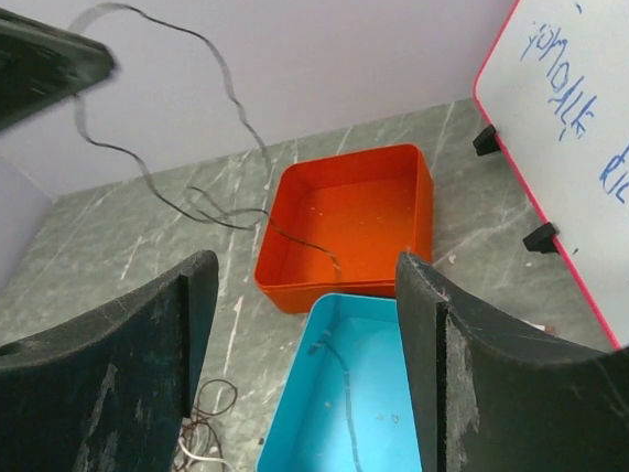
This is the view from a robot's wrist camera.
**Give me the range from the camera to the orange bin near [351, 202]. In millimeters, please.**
That's 617 millimeters.

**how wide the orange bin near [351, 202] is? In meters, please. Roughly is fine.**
I'd say 0.20 meters.

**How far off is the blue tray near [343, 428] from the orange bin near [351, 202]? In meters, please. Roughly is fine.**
Roughly 0.27 meters.

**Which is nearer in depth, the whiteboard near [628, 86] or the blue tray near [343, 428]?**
The whiteboard is closest.

